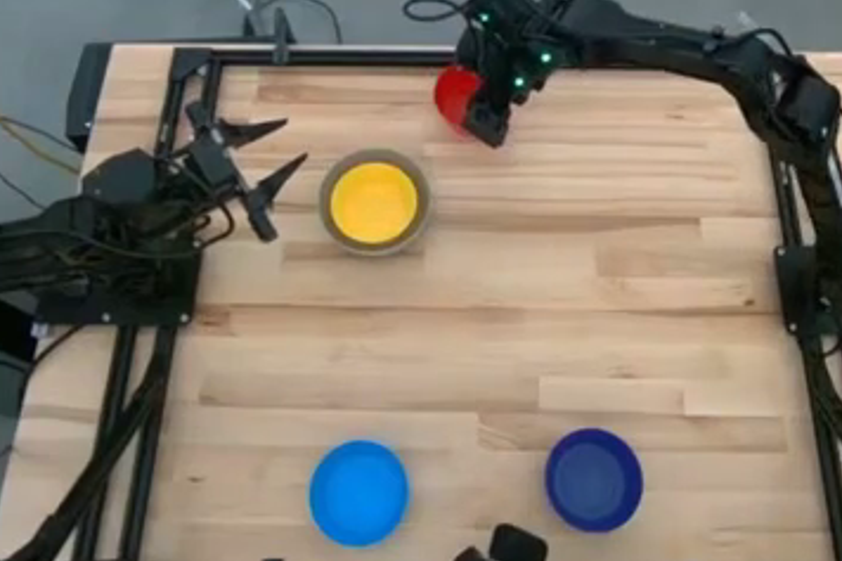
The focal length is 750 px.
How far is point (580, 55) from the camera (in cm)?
83.9
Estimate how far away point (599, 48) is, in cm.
80.8
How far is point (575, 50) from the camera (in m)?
0.824
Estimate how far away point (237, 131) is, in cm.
87.5
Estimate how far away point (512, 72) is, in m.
0.925
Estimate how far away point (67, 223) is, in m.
0.823
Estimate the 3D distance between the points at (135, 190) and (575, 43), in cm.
48.2
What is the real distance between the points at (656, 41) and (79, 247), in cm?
65.6
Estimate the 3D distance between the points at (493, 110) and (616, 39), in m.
0.201
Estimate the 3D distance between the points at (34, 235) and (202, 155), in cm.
21.1
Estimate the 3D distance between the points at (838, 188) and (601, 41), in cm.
31.1
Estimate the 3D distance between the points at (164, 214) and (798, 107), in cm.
68.0
